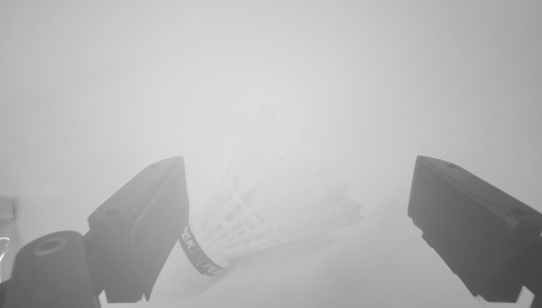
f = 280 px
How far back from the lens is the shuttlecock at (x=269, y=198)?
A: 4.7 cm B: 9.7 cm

B

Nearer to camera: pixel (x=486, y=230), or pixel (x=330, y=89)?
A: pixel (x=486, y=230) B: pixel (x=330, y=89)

A

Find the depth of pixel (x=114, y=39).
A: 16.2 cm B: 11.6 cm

A

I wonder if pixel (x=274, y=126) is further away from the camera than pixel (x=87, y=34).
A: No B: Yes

A

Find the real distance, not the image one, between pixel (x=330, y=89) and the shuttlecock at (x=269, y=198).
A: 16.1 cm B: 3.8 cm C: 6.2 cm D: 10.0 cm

D

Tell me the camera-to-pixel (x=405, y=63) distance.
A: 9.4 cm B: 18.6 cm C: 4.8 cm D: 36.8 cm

B

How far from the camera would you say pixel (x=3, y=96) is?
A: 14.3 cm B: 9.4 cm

A

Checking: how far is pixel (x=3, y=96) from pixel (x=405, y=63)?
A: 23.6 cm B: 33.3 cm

A

